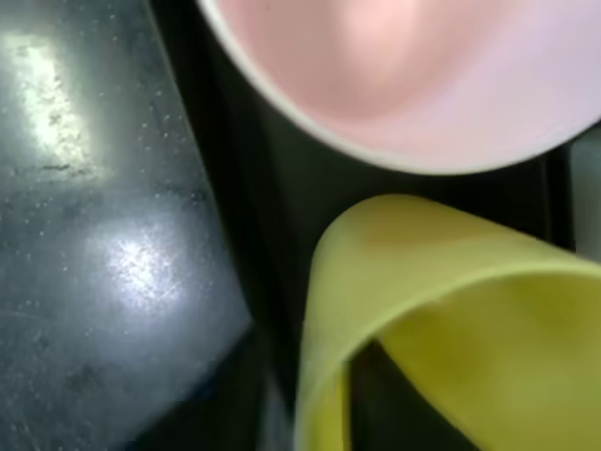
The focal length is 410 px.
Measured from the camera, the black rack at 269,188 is 14 cm away.
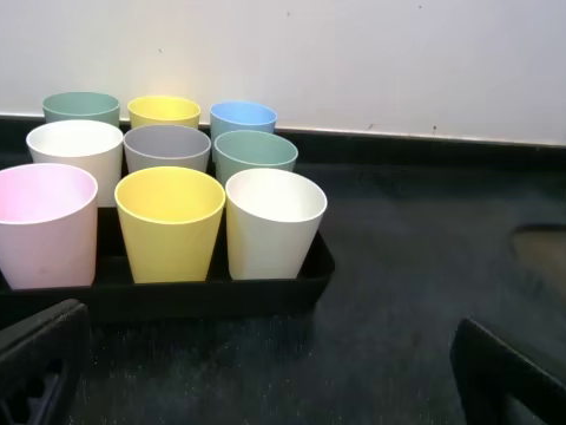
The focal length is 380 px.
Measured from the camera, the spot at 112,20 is 39 cm away.
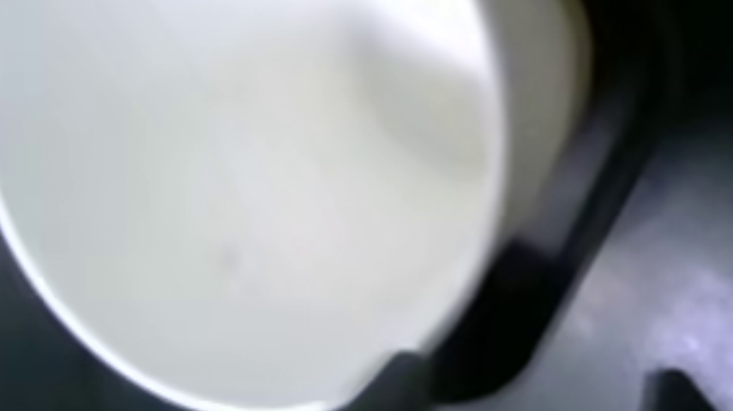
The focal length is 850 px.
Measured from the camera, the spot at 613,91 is 16 cm away.
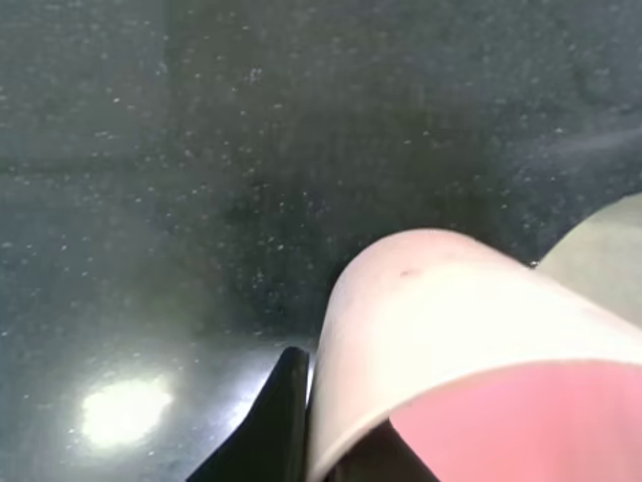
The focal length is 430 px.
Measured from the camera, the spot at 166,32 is 13 cm away.
